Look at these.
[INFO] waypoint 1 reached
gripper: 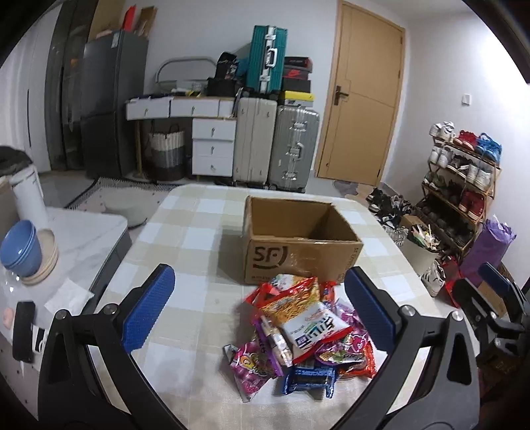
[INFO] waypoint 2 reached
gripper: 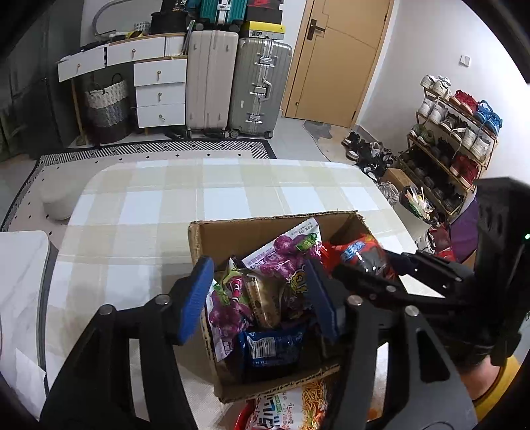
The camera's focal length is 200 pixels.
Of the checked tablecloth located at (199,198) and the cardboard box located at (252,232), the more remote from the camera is the checked tablecloth.
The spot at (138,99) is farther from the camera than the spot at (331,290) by 0.92 meters.
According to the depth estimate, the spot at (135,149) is 1.15 meters from the camera.
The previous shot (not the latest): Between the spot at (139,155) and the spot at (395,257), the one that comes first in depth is the spot at (395,257).
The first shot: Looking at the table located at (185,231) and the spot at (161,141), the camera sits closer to the table located at (185,231).
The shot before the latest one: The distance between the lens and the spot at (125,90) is 1.20 meters.
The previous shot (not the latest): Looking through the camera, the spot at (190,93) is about 1.26 meters away.
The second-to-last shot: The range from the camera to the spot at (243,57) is 1.42 meters.
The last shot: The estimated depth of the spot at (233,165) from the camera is 0.43 meters.
